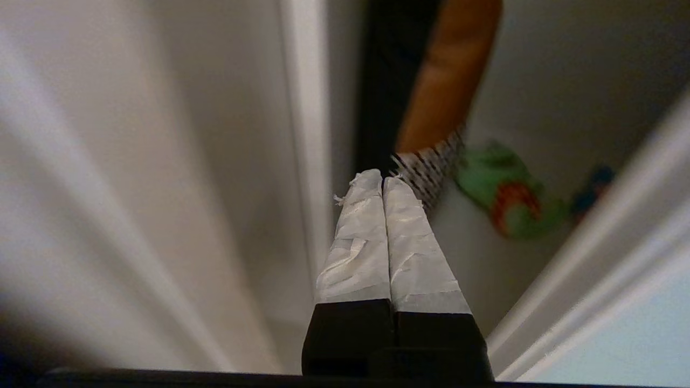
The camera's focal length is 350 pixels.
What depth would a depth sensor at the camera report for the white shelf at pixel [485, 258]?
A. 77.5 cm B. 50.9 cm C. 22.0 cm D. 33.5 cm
B

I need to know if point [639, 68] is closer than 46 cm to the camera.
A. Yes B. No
B

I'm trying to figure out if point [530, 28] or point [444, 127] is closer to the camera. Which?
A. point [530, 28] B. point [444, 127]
B

